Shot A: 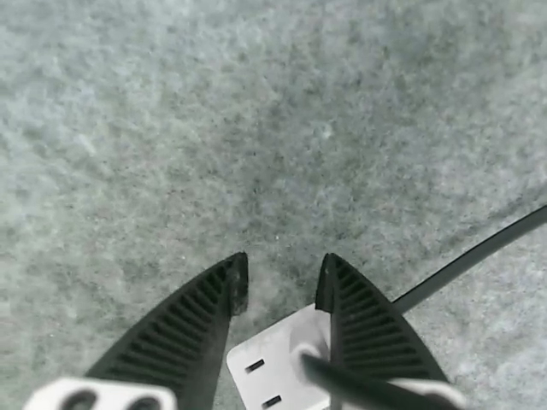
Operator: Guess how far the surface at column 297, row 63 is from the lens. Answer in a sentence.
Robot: The camera is separated from the surface at column 297, row 63 by 122 millimetres.
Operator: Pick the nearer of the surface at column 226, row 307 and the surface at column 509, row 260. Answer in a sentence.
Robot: Measured from the camera, the closer of the surface at column 226, row 307 and the surface at column 509, row 260 is the surface at column 226, row 307.
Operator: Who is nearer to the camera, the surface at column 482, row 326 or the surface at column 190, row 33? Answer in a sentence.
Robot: The surface at column 482, row 326 and the surface at column 190, row 33 differ in depth, and the closer of them is the surface at column 190, row 33.
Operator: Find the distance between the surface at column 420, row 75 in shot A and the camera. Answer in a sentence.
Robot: The surface at column 420, row 75 in shot A is at a depth of 125 millimetres.
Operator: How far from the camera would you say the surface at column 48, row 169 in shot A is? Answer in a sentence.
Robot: From the look of it, the surface at column 48, row 169 in shot A is 127 millimetres from the camera.
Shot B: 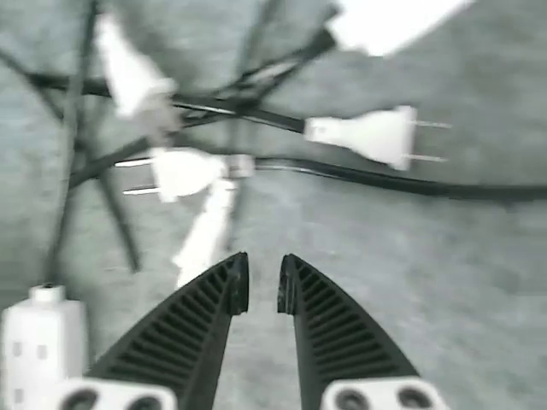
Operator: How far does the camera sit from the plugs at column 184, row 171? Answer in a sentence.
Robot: The distance between the lens and the plugs at column 184, row 171 is 177 millimetres.
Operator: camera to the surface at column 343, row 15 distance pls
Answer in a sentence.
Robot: From the look of it, the surface at column 343, row 15 is 163 millimetres from the camera.
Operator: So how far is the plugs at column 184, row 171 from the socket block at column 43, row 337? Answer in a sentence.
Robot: The actual distance between the plugs at column 184, row 171 and the socket block at column 43, row 337 is close to 106 millimetres.
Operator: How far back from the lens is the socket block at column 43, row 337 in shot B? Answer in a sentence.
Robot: The socket block at column 43, row 337 in shot B is at a depth of 187 millimetres.
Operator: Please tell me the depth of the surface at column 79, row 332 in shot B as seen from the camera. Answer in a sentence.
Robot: The camera is separated from the surface at column 79, row 332 in shot B by 196 millimetres.
